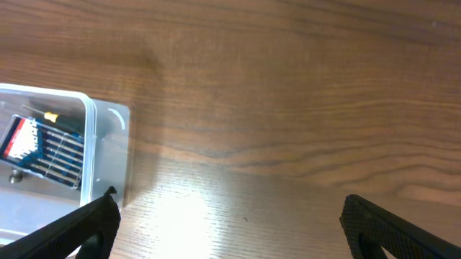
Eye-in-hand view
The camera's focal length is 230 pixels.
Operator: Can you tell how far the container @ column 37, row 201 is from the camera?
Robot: approx. 376 millimetres
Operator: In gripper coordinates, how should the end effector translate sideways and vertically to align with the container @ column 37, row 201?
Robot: 311 millimetres left, 192 millimetres down
